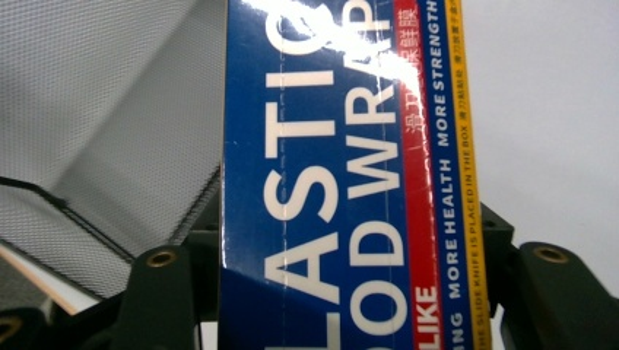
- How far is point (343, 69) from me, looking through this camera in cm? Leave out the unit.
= 7.2
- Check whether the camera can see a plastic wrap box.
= yes
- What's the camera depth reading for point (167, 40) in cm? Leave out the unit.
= 33.5
